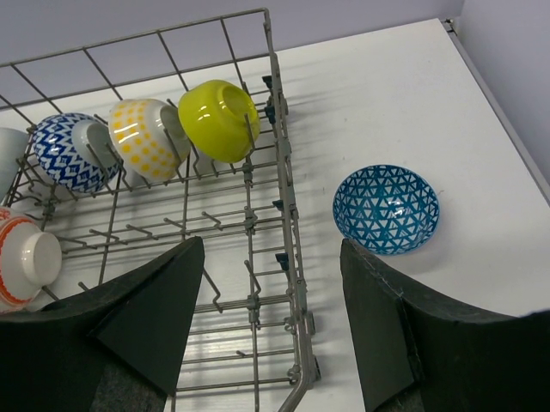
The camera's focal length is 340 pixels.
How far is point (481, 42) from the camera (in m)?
0.56
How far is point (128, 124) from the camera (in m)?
0.41
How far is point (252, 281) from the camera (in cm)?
40.9
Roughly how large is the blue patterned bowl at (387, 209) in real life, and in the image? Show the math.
Real size ≈ 11.7 cm
Edge pixels: (333, 209), (439, 209)
Size in the image = 439 - 333 = 106 px
